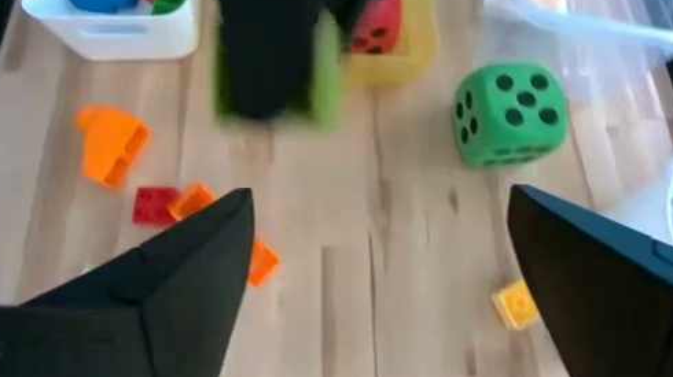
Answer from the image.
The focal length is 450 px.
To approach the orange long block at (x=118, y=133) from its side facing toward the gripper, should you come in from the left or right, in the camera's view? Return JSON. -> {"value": "right"}
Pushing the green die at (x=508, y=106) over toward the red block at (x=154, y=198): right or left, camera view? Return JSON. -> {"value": "left"}
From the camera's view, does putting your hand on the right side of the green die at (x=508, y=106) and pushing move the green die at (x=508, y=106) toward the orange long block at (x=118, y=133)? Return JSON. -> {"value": "yes"}
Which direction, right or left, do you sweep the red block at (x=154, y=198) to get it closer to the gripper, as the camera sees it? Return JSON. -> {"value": "right"}
